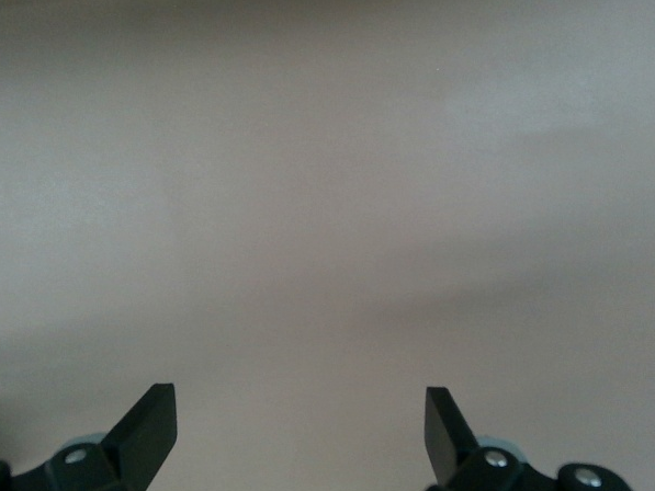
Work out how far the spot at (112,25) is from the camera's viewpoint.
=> 0.486 m.
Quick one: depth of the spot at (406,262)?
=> 0.536 m.
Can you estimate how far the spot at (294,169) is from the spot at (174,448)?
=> 0.384 m.
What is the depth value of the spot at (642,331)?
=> 0.566 m.
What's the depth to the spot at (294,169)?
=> 0.515 m.
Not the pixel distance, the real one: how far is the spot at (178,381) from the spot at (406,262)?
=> 0.323 m.
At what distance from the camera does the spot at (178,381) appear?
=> 0.531 m.
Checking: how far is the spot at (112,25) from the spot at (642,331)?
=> 0.774 m.
